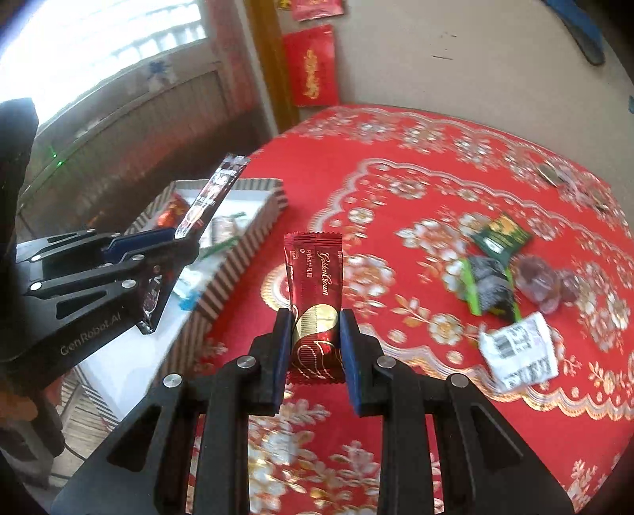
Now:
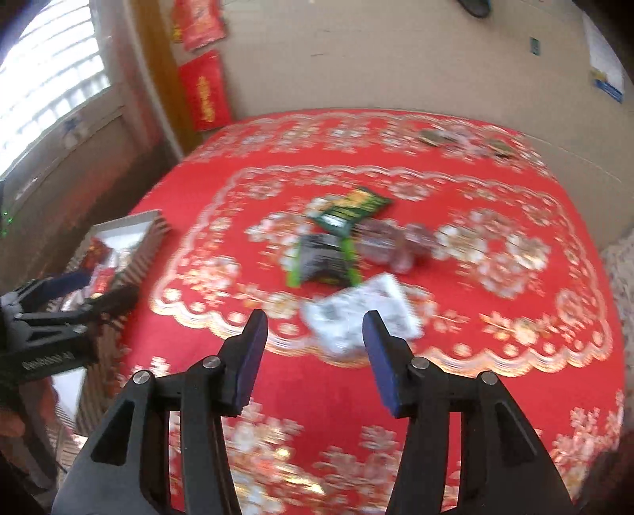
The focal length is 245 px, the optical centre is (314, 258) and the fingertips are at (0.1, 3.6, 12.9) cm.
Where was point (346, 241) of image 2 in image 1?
[507, 272]
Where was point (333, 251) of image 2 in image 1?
[505, 281]
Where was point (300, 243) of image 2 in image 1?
[468, 263]
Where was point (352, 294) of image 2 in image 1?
[518, 330]
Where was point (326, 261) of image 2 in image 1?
[505, 292]
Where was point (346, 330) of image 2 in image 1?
[518, 367]
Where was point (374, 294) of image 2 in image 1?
[533, 333]
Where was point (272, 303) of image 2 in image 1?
[437, 325]
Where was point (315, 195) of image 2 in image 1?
[463, 210]
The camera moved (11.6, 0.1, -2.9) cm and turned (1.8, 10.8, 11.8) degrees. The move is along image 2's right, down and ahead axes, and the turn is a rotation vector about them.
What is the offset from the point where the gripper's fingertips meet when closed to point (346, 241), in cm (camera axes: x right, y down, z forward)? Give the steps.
In image 1: (507, 272)
Lens distortion: too large to triangulate
Depth by eye ≈ 24.5 cm
Right of the camera = (x − centre x) × depth ÷ focal length = (346 − 314) × 24.5 ÷ 245 = 3.2 cm
Down from the camera = (y − centre y) × depth ÷ focal length = (241 − 258) × 24.5 ÷ 245 = -1.7 cm
Offset = (right, down, depth) − fingertips = (3.2, -1.7, 24.5) − (0.1, 3.6, 12.9) = (3.1, -5.3, 11.6) cm
Is that point where the fingertips would close? no
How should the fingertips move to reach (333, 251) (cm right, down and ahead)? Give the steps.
In image 1: (505, 281)
Lens distortion: too large to triangulate
Depth by eye ≈ 21.6 cm
Right of the camera = (x − centre x) × depth ÷ focal length = (333 − 314) × 21.6 ÷ 245 = 1.7 cm
Down from the camera = (y − centre y) × depth ÷ focal length = (251 − 258) × 21.6 ÷ 245 = -0.6 cm
Offset = (right, down, depth) − fingertips = (1.7, -0.6, 21.6) − (0.1, 3.6, 12.9) = (1.6, -4.2, 8.7) cm
Is that point where the fingertips would close? no
